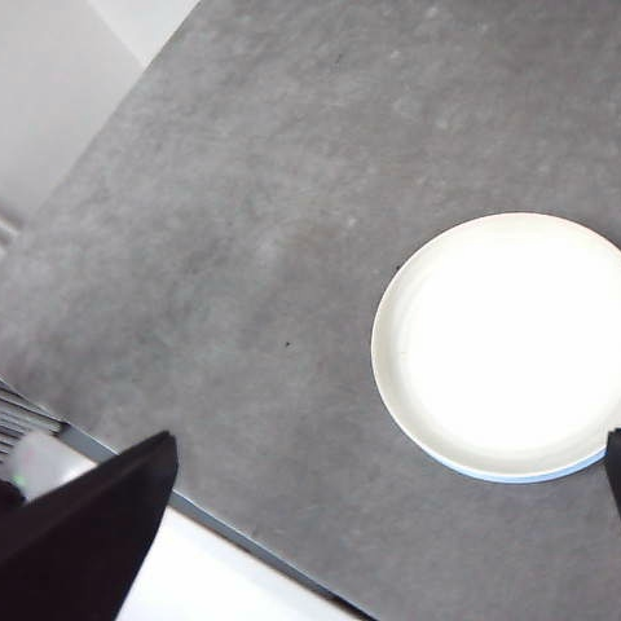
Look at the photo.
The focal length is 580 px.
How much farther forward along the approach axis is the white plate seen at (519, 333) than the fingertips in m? 0.301 m
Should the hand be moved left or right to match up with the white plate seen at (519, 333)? Right
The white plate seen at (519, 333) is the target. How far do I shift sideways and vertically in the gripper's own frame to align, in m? Right 0.097 m, down 0.105 m
